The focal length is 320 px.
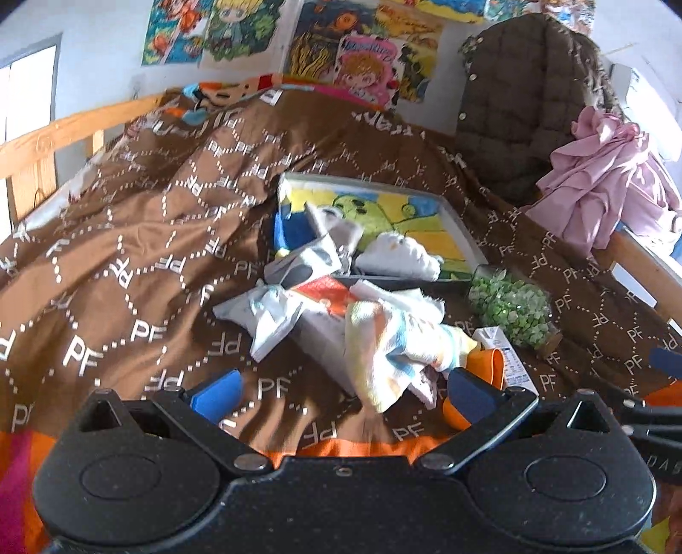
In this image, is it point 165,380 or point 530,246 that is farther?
point 530,246

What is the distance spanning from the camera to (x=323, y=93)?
0.709 meters

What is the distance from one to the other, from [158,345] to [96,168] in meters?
0.461

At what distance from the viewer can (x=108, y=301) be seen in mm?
229

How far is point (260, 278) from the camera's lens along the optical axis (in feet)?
1.261

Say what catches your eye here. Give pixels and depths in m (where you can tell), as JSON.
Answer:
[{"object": "wooden rail", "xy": [64, 128]}, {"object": "brown bedspread", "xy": [141, 239], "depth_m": 0.289}, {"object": "white fluffy cloth", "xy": [401, 254], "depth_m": 0.458}, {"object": "shallow tray", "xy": [431, 243]}, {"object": "pastel striped cloth", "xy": [392, 341], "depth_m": 0.286}, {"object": "small carton", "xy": [507, 354], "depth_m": 0.351}]

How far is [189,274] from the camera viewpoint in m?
0.343

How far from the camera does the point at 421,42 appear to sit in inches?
35.35

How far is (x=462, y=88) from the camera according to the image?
1.018 meters

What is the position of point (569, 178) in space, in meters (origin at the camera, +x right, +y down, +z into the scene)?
(0.493, -0.252, 0.540)

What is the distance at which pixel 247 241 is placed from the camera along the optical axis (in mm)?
422

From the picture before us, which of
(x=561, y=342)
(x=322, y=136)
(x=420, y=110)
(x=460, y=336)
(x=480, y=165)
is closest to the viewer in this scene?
(x=460, y=336)

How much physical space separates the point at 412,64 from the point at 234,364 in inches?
46.97

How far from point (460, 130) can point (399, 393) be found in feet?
2.935

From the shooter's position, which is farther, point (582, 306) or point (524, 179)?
point (524, 179)

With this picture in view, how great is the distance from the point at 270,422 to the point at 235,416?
0.031m

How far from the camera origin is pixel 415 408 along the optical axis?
0.323 meters

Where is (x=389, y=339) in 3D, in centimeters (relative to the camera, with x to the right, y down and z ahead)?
(4.0, 4.2, 28.6)
